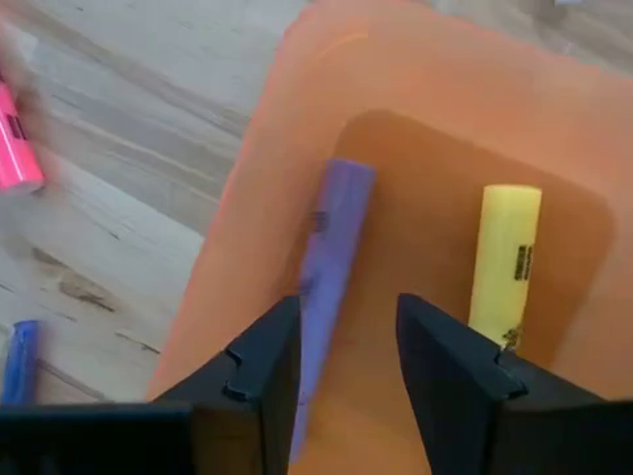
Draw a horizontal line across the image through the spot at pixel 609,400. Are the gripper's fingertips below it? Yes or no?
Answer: No.
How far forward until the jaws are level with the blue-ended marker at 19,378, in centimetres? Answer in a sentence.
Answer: Depth-wise, along the approach, the blue-ended marker at 19,378 lies in front of the fingers by 6.5 centimetres.
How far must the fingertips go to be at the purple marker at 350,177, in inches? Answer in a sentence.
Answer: The gap from the gripper tips to the purple marker at 350,177 is around 2.4 inches.
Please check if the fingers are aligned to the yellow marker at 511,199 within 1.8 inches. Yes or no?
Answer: No.
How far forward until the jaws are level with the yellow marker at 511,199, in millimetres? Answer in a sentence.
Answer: For the fingertips to be even with the yellow marker at 511,199, the arm must advance 39 millimetres.
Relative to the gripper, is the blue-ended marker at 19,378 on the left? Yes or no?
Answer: Yes.
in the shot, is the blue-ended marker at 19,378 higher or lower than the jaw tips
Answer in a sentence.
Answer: The blue-ended marker at 19,378 is lower in the shot.
